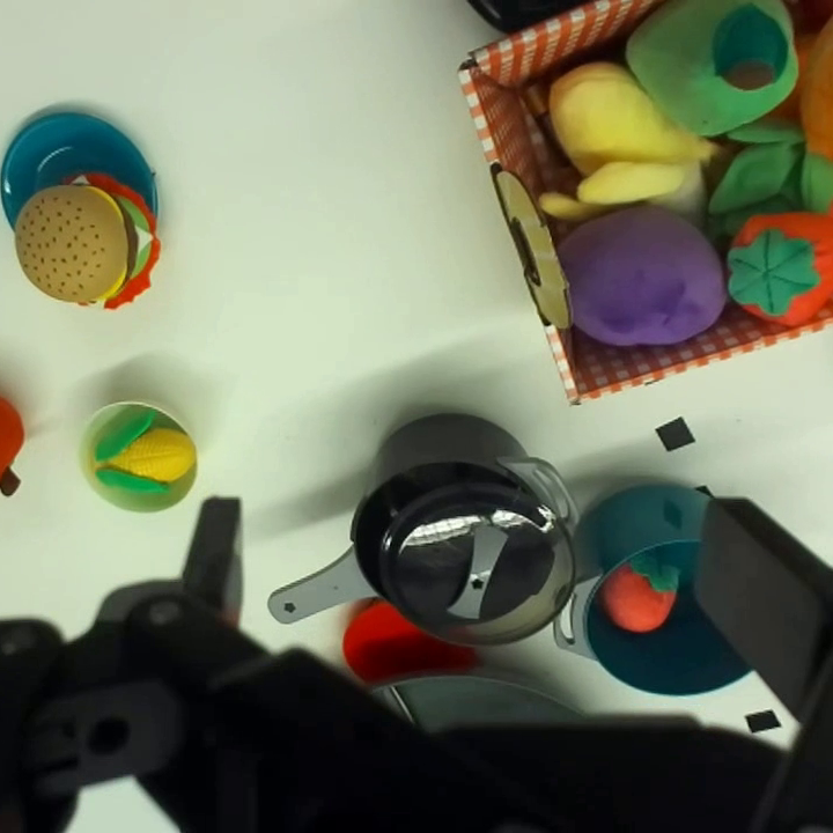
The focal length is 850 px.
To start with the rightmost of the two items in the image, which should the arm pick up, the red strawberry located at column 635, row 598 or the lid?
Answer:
the red strawberry
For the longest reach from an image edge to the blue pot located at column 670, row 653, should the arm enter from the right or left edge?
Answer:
left
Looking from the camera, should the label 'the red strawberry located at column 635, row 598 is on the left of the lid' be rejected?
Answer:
yes
